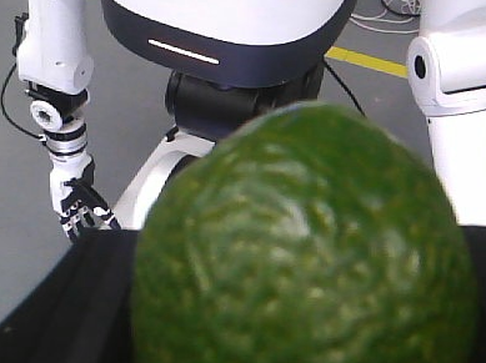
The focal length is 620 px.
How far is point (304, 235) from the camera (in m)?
0.08
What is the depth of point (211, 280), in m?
0.08
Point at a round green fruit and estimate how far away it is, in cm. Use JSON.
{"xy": [304, 296], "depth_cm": 7.7}
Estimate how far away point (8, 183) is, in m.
1.55
